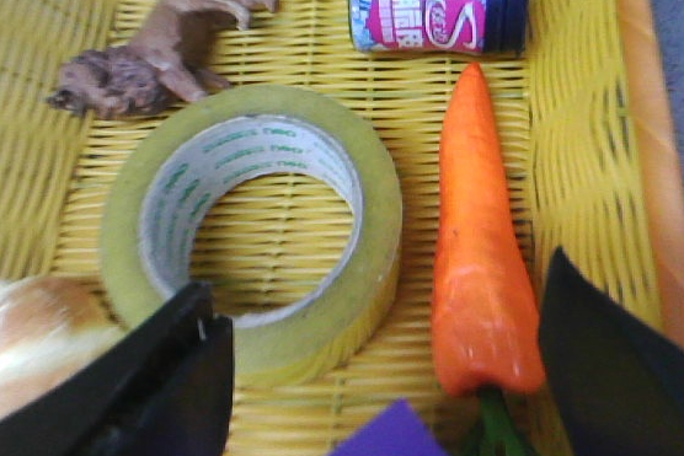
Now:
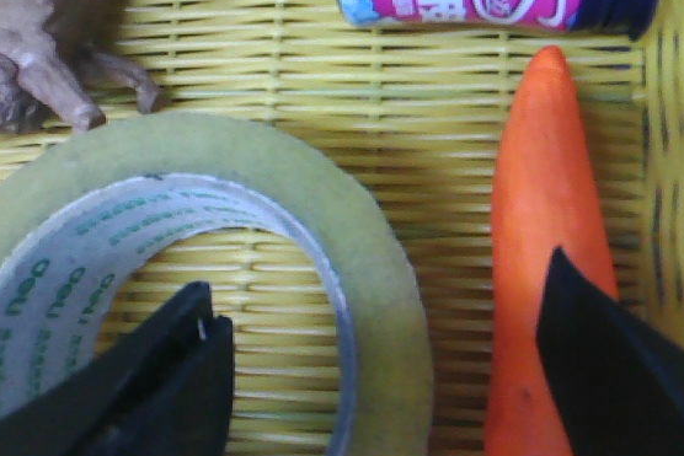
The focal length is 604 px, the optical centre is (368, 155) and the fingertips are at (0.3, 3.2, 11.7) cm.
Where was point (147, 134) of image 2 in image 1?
[247, 95]
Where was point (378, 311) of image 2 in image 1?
[373, 178]
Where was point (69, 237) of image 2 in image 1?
[199, 153]
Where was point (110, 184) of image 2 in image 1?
[227, 120]
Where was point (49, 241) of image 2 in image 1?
[191, 151]
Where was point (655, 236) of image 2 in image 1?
[534, 171]
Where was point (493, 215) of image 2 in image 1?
[438, 152]
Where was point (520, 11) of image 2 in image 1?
[453, 39]
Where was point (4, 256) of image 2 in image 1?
[169, 155]
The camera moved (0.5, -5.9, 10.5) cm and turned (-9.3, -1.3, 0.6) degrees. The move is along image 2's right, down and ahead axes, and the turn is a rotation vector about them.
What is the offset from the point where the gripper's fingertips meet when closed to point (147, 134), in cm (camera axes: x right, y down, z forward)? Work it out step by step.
Match in image 1: (247, 95)
Lens distortion: small
Corrected for the turn = (247, 95) rotated by (9.3, 1.3, -0.6) degrees = (257, -5)
Disparity in y = -5 - 134 = -139 px
Pixels from centre = -5 - 155 = -160 px
Depth = (focal length · move down - pixels from centre · move ahead) / disparity = (604 · (-5.9) - (-160) · 10.5) / (-139) = (-3563.6 - (-1680)) / (-139) = -1883.6 / (-139) = 13.6 cm
Right of the camera = (x - centre x) · depth / focal length = (147 - 368) · 13.6 / 604 = -5.0 cm
Down from the camera = (y - centre y) · depth / focal length = (134 - 155) · 13.6 / 604 = -0.5 cm
Offset = (right, down, depth) - fingertips = (-5.0, -0.5, 13.6) - (0.3, 3.2, 11.7) = (-5.3, -3.7, 1.9) cm
Would closing now pinch that exact spot? no
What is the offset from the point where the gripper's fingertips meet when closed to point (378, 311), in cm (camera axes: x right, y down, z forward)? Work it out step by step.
Match in image 1: (373, 178)
Lens distortion: small
Corrected for the turn = (373, 178) rotated by (9.3, 1.3, -0.6) degrees = (387, 79)
Disparity in y = 79 - 311 = -232 px
Pixels from centre = 79 - 155 = -76 px
Depth = (focal length · move down - pixels from centre · move ahead) / disparity = (604 · (-5.9) - (-76) · 10.5) / (-232) = (-3563.6 - (-798)) / (-232) = -2765.6 / (-232) = 11.9 cm
Right of the camera = (x - centre x) · depth / focal length = (378 - 368) · 11.9 / 604 = 0.2 cm
Down from the camera = (y - centre y) · depth / focal length = (311 - 155) · 11.9 / 604 = 3.1 cm
Offset = (right, down, depth) - fingertips = (0.2, 3.1, 11.9) - (0.3, 3.2, 11.7) = (-0.1, -0.1, 0.2) cm
Would closing now pinch that exact spot? yes
